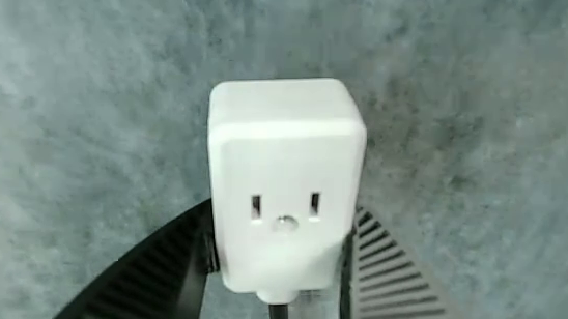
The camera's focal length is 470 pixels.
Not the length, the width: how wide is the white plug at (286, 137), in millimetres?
31 millimetres
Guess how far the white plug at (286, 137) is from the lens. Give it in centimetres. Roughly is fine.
9 centimetres
